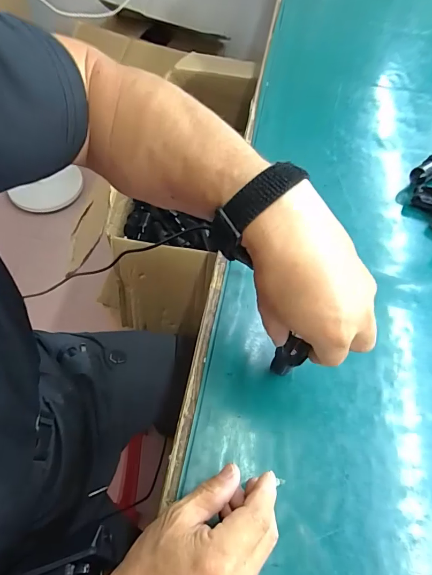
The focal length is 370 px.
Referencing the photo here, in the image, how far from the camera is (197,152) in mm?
269

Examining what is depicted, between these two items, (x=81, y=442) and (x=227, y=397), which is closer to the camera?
(x=227, y=397)

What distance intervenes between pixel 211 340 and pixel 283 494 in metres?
0.17

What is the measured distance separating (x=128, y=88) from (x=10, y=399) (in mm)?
251

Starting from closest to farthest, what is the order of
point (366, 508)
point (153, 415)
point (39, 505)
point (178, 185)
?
point (178, 185) → point (366, 508) → point (39, 505) → point (153, 415)

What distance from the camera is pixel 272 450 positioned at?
33.3 cm

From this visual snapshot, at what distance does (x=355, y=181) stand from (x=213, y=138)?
0.35 metres

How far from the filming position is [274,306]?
26.8cm

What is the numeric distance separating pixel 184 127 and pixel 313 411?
0.27 metres

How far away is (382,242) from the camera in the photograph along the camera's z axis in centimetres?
48.9

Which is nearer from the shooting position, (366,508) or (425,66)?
(366,508)

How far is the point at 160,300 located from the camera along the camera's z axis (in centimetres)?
70.2

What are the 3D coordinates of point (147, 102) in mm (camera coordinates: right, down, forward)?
(-49, -126, 282)

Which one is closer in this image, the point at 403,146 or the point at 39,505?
the point at 39,505

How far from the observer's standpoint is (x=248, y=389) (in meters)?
0.36

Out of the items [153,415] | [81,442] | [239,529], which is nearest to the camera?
[239,529]

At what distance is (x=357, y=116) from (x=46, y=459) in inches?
25.40

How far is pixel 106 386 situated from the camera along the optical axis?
0.55 metres

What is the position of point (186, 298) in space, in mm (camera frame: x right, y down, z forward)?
(-56, 25, 695)

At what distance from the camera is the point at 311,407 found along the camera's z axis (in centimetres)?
36.0

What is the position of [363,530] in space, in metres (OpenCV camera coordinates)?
(0.128, 0.211, 0.297)

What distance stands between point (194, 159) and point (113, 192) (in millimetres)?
462

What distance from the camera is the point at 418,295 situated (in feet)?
1.43
